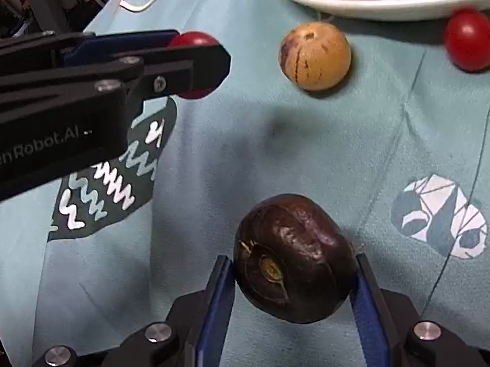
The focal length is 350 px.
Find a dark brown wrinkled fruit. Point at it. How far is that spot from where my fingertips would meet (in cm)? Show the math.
Where the fingertips would meet: at (297, 273), depth ≈ 12.9 cm
Dark brown wrinkled fruit: at (296, 257), depth ≈ 10.3 cm
Forward = object depth - fingertip depth = 10.3 - 12.9 = -2.6 cm
Right of the fingertips ≈ -0.1 cm
Down from the fingertips ≈ -1.2 cm
Total distance = √(forward² + right² + down²) = √((-2.6)² + (-0.1)² + (-1.2)²) = 2.9 cm
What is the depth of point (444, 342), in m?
0.07
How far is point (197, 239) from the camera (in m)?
0.19
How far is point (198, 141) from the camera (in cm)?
22.4
